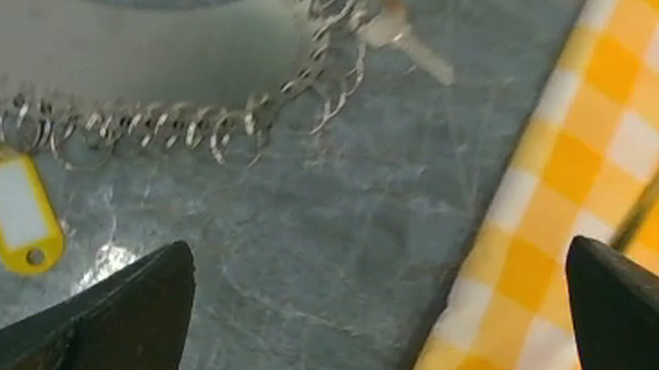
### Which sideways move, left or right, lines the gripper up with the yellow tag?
Left.

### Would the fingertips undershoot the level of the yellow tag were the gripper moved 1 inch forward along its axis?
Yes.

